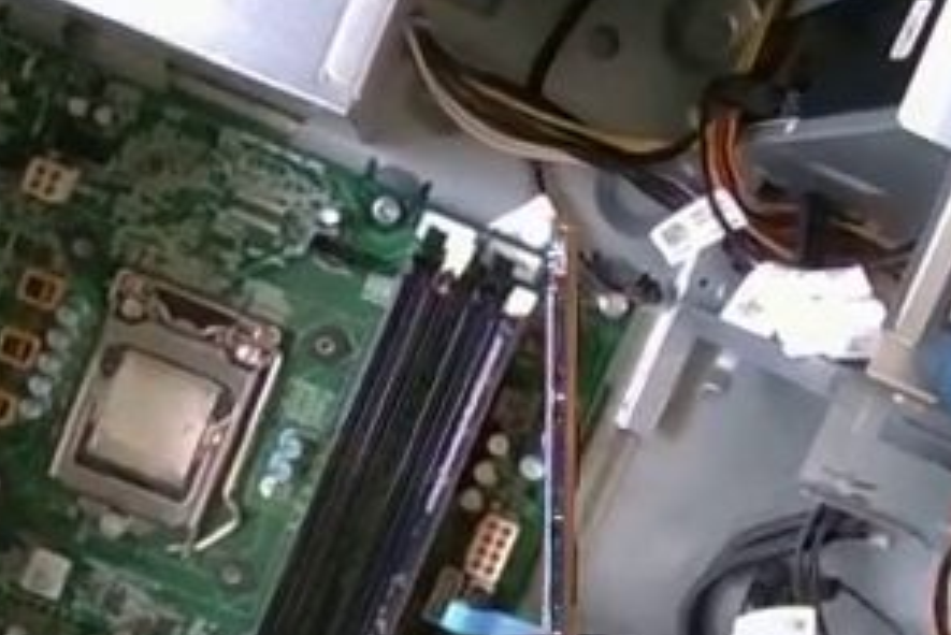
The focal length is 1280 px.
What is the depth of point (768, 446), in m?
0.402
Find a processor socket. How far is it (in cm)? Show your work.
Position in the image: (182, 372)
Edges: (124, 515), (206, 298)
Size in pixels = √((206 − 124)² + (515 − 298)²) = 232 px
True size ≈ 6.8 cm
Depth = focal length × true size ÷ size in pixels = 1280 × 6.8 ÷ 232 = 37.5 cm
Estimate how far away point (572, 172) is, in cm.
38.2
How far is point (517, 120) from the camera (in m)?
0.368
